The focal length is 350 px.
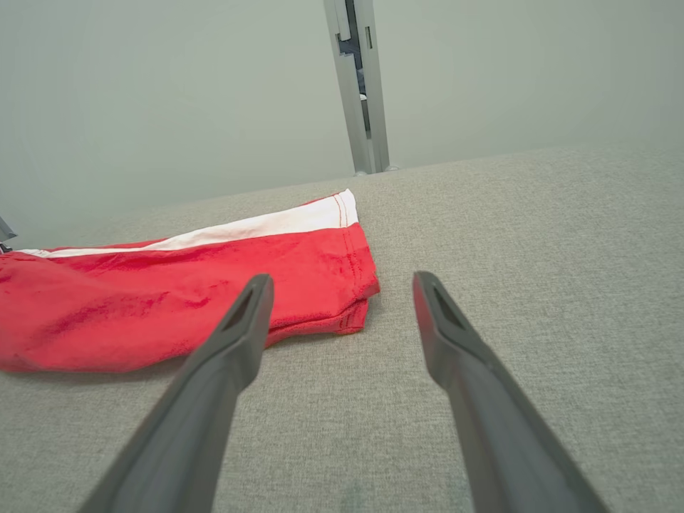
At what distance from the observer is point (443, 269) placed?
0.27m

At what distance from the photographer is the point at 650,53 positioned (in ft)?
2.00

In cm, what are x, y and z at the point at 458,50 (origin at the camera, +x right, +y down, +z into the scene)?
(21.0, -37.0, 63.1)

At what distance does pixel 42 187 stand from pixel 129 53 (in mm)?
444

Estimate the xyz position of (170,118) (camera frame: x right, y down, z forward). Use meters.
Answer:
(-0.363, -0.293, 0.728)

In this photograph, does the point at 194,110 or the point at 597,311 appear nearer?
the point at 597,311

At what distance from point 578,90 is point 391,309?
677mm

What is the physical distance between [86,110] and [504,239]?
86.5cm

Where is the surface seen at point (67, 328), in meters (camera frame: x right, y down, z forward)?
(-0.190, 0.050, 0.233)

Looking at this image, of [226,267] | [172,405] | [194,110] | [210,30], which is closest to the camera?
[172,405]

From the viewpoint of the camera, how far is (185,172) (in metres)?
0.80

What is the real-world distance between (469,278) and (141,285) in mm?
253

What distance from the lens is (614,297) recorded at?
0.723 feet

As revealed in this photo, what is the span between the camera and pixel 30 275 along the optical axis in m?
0.25

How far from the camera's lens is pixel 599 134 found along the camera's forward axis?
0.70 m

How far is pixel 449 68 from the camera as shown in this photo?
25.59 inches

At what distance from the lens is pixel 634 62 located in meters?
0.62

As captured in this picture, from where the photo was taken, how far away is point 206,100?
70.4cm

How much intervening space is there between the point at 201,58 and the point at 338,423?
2.351 feet

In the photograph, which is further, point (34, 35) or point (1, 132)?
point (1, 132)

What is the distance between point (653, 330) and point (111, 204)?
1.02m

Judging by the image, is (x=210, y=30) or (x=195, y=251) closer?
(x=195, y=251)

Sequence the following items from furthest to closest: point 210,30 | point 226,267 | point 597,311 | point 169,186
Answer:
point 169,186 → point 210,30 → point 226,267 → point 597,311
